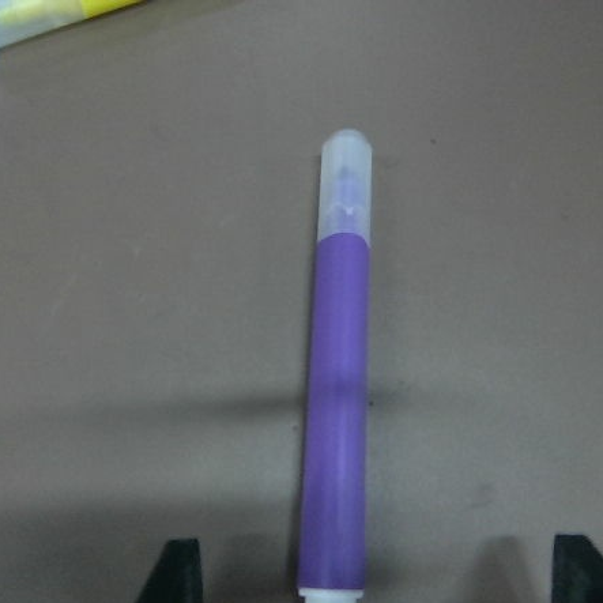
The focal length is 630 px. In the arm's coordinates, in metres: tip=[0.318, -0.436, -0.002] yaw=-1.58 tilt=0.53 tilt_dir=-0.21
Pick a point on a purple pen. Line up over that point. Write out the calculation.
Purple pen: pixel (338, 451)
Going straight down, the gripper lands at: (372, 555)
Gap right in the picture: about -0.009 m
Gap up in the picture: about 0.025 m
Picture right, in the arm's axes = (cos(yaw), sin(yaw)) = (cos(-1.58), sin(-1.58)) = (-0.009, -1.000)
Picture up, in the arm's axes = (-sin(yaw), cos(yaw)) = (1.000, -0.009)
Move = gap right * picture right + gap up * picture up = -0.009 * (-0.009, -1.000) + 0.025 * (1.000, -0.009) = (0.025, 0.009) m
Goal = tip + move = (0.318, -0.436) + (0.025, 0.009) = (0.343, -0.427) m
Distance to move = sqrt(0.025^2 + 0.009^2) = 0.027 m
Already lined up (within 0.02 m)? 0.027 >= 0.02, so no
